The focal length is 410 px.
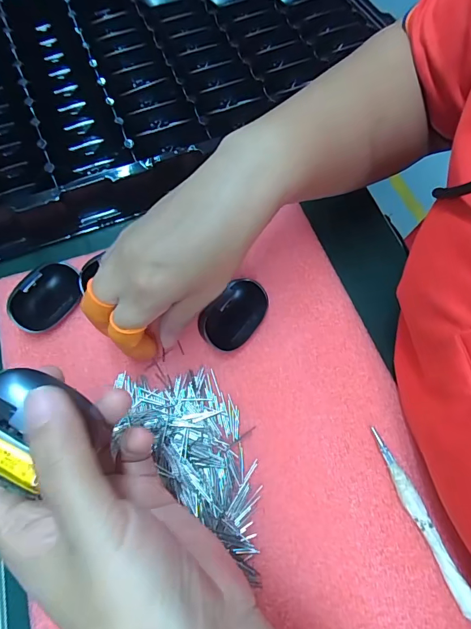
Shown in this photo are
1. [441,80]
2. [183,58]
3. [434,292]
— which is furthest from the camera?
[183,58]

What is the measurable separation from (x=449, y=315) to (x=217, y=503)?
175mm

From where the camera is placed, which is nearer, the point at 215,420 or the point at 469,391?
the point at 469,391

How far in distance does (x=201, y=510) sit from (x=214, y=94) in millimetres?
362

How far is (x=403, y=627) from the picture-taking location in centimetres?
22.8

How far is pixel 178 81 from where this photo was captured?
0.400 m

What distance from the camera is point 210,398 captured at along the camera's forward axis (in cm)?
28.6

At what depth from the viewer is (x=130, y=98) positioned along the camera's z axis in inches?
15.63

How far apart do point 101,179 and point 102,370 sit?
159mm

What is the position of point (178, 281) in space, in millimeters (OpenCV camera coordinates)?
(-33, -19, 236)

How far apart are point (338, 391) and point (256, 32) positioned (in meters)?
0.383

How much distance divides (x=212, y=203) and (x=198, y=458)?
0.162 meters

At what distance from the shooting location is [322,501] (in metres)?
0.257

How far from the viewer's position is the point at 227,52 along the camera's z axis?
1.377ft

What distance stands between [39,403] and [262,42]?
1.417ft

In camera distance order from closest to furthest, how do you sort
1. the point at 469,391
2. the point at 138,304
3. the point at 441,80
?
the point at 469,391
the point at 138,304
the point at 441,80

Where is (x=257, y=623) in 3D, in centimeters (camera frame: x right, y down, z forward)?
(0.9, 12.1, 15.9)

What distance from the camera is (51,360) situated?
30.2 cm

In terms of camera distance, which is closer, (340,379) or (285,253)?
(340,379)

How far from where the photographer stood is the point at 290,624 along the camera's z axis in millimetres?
231

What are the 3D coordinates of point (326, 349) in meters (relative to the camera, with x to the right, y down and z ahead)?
(0.067, 0.026, 0.302)

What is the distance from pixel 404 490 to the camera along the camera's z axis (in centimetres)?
25.0

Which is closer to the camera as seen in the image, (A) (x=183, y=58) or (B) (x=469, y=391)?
(B) (x=469, y=391)
